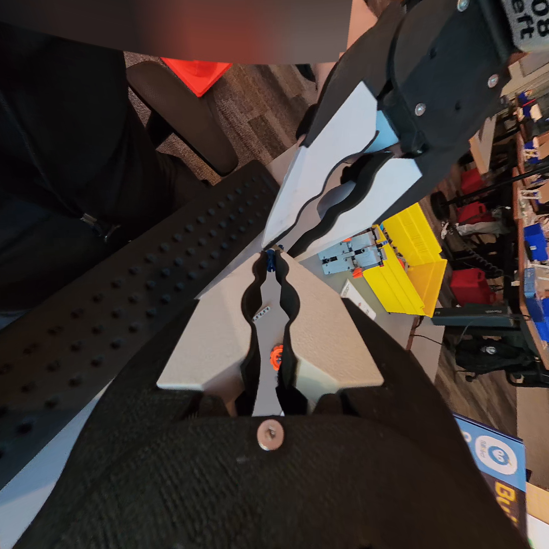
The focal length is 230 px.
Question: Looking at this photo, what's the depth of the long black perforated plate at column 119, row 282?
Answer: Close to 10.0in.

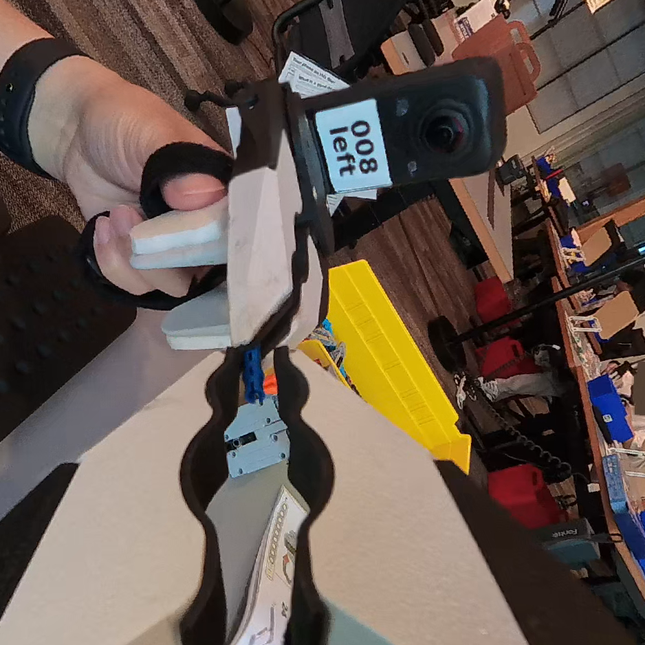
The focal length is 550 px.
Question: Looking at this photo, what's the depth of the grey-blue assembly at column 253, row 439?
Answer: Close to 18.4in.

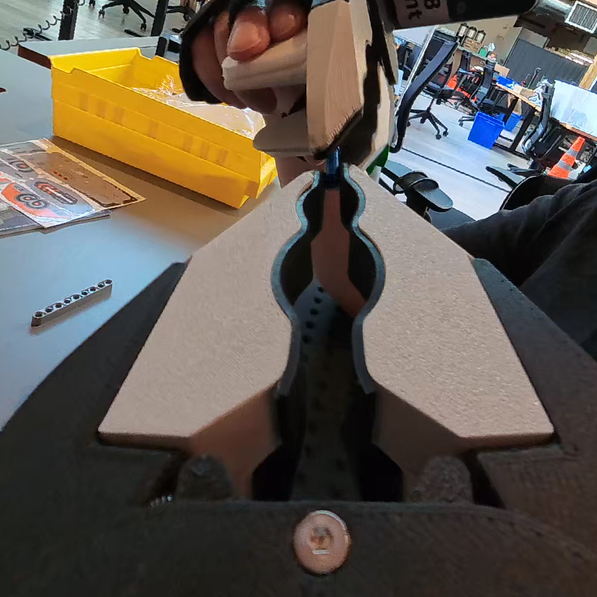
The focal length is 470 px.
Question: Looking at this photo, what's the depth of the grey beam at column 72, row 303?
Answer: Close to 15.7in.

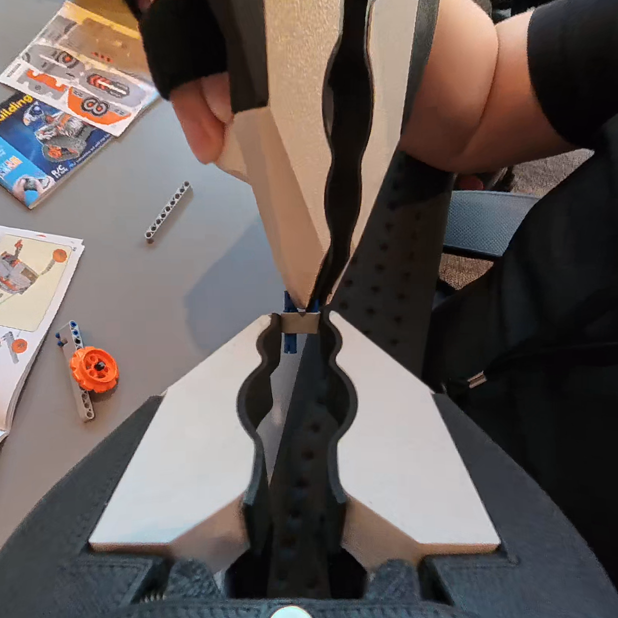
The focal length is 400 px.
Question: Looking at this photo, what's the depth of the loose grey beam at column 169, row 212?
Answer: Close to 15.7in.

